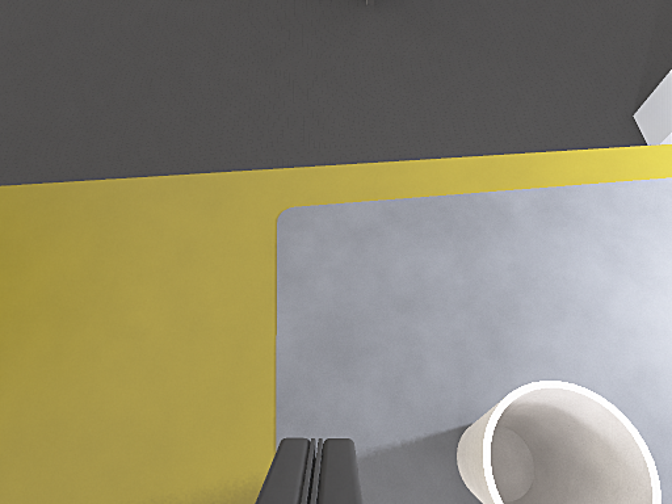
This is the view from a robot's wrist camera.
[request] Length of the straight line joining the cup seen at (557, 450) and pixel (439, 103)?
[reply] 160.3 cm
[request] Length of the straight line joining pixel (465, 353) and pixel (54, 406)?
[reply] 28.4 cm
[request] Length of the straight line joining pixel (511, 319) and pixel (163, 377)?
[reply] 24.8 cm
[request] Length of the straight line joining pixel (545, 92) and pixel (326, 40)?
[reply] 96.8 cm
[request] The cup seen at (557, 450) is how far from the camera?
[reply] 21.9 cm
